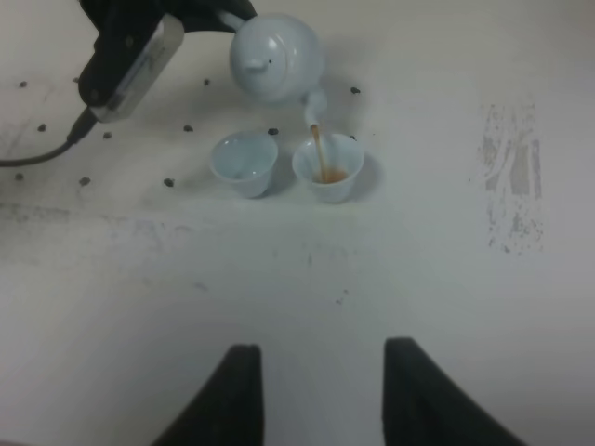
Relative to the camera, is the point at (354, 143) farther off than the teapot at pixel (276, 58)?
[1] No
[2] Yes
[2]
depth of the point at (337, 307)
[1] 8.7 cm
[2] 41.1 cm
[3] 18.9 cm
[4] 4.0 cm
[2]
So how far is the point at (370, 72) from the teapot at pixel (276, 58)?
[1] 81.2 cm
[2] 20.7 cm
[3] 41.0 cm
[2]
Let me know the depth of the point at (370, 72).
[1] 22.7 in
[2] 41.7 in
[1]
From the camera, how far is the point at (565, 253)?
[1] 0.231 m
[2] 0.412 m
[2]
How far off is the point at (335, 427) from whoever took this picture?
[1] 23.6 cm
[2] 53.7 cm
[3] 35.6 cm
[3]
